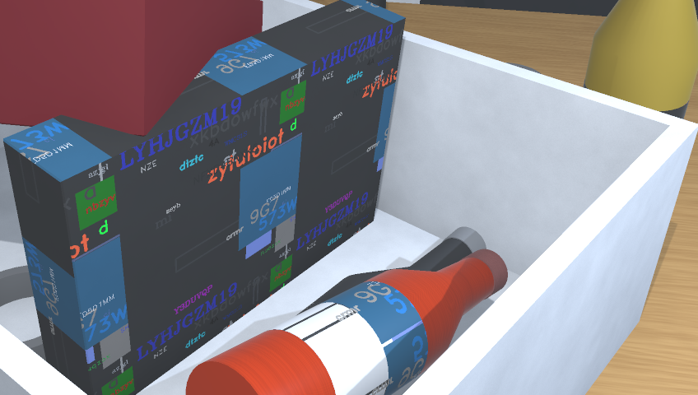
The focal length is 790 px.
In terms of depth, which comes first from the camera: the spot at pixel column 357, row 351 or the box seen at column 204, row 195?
spot at pixel column 357, row 351

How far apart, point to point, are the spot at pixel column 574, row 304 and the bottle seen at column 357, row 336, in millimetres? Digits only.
122

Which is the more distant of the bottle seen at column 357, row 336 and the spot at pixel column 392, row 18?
spot at pixel column 392, row 18

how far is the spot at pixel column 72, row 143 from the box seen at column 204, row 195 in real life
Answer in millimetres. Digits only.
95

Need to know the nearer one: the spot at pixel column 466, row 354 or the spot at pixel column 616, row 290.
spot at pixel column 466, row 354

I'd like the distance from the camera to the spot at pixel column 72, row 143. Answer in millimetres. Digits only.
416

